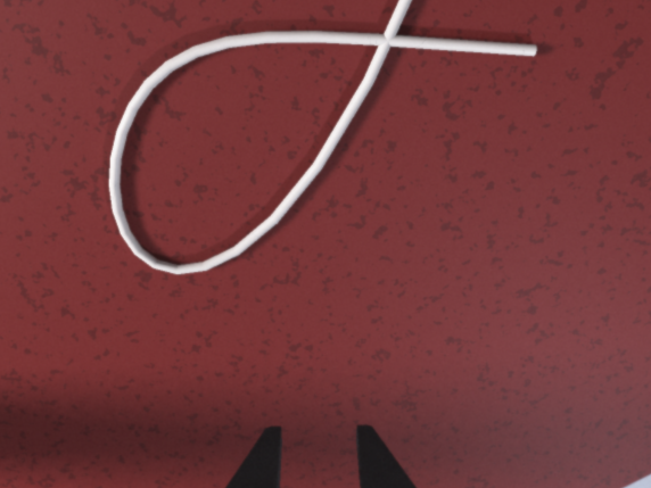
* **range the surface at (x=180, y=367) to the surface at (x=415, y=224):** 0.136 m
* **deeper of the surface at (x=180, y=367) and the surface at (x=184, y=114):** The surface at (x=180, y=367)
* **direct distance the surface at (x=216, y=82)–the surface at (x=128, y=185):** 0.060 m
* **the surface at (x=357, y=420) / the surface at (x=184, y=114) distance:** 0.183 m
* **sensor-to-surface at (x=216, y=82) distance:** 0.247 m
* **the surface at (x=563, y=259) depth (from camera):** 0.293 m
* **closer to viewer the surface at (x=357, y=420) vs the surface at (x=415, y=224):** The surface at (x=415, y=224)
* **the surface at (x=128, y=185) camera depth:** 0.266 m
